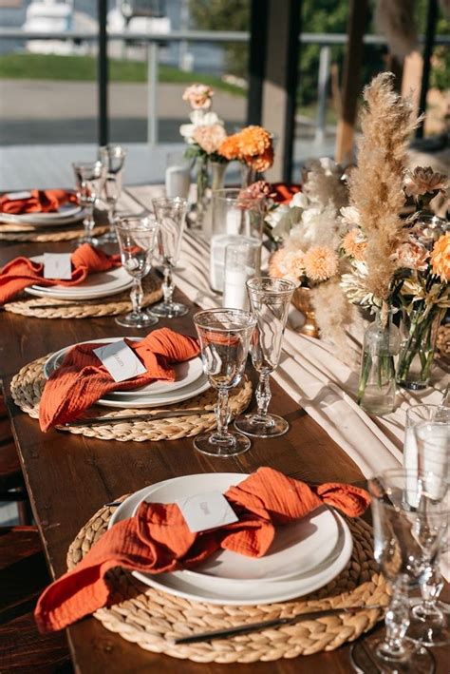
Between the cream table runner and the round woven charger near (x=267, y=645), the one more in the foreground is the round woven charger.
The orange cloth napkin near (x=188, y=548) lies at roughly 155 centimeters from the camera.
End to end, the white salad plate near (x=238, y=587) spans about 26 centimeters.
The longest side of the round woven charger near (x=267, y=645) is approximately 31 centimeters.
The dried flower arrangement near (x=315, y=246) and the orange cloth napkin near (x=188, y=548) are 88 centimeters apart.
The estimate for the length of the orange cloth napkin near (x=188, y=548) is 39 centimeters.
